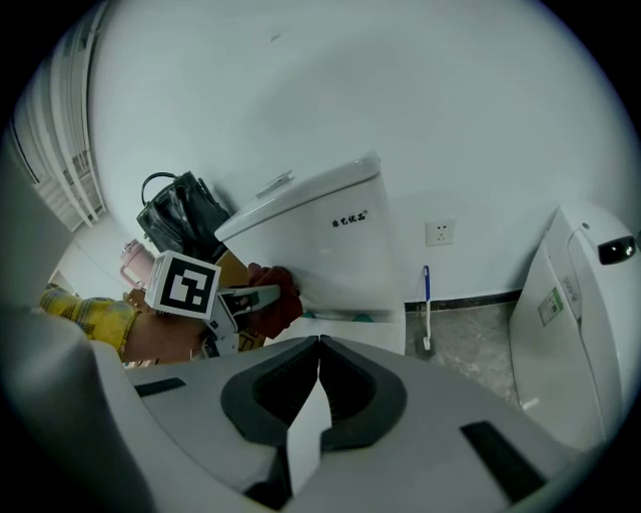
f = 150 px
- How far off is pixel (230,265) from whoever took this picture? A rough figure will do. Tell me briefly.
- From the viewpoint of this photo, pixel (230,265) is 17 inches away.
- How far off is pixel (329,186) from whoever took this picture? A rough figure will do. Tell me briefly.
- From the viewpoint of this photo, pixel (329,186) is 6 inches away.
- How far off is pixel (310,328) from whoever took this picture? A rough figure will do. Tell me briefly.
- From the viewpoint of this photo, pixel (310,328) is 14 inches away.
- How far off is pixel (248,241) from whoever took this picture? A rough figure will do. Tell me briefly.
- From the viewpoint of this photo, pixel (248,241) is 11 inches away.
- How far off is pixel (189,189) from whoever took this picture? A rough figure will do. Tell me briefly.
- From the viewpoint of this photo, pixel (189,189) is 14 inches away.
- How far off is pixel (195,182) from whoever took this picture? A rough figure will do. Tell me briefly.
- From the viewpoint of this photo, pixel (195,182) is 15 inches away.
